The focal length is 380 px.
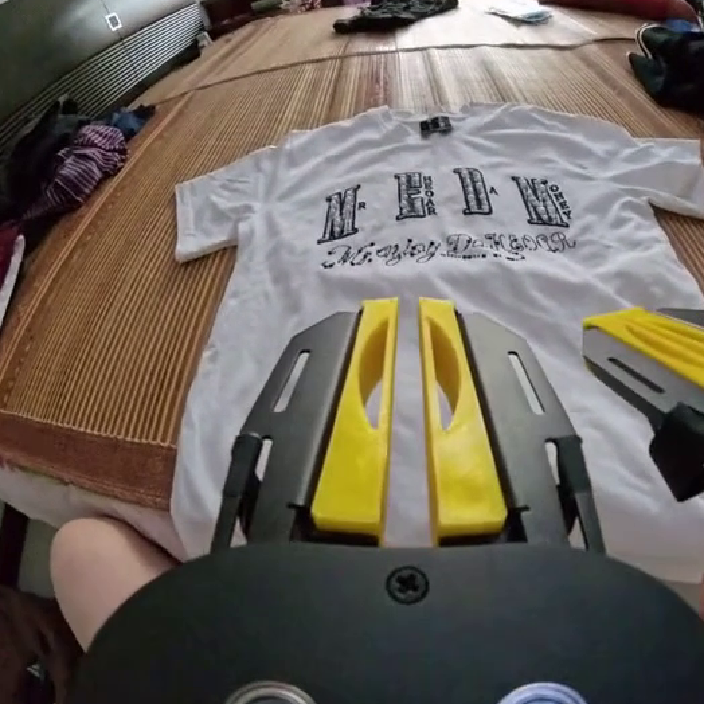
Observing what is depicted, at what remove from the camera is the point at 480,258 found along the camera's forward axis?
0.42 meters

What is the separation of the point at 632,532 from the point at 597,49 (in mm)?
1195

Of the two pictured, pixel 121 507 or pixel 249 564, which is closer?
pixel 249 564

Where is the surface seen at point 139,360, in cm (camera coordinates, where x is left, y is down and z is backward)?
(28.6, 1.9, -47.1)

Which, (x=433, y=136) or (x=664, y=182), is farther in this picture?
(x=433, y=136)

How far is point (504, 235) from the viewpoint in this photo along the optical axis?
0.45 metres

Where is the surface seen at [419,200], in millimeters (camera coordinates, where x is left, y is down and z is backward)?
(-94, -214, -501)

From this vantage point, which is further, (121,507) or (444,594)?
(121,507)

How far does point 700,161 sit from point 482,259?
0.43m

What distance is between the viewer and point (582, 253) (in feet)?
1.33

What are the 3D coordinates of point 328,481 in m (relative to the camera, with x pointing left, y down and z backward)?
(0.005, 0.026, -0.074)

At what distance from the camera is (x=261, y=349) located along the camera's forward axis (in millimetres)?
439

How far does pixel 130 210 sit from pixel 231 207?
0.891ft

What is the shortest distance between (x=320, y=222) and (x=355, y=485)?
50.5 cm

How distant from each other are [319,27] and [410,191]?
1.29m

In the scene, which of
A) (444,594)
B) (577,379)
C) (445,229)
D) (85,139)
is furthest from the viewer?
(85,139)

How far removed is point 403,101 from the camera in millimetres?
676

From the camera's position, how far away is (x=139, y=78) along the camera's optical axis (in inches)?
50.40

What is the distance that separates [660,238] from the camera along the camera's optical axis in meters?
0.36

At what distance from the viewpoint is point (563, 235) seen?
0.43 m

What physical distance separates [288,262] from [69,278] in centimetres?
46.7

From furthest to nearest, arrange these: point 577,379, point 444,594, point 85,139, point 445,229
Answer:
point 85,139 → point 445,229 → point 577,379 → point 444,594

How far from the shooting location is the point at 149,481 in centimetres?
38.2
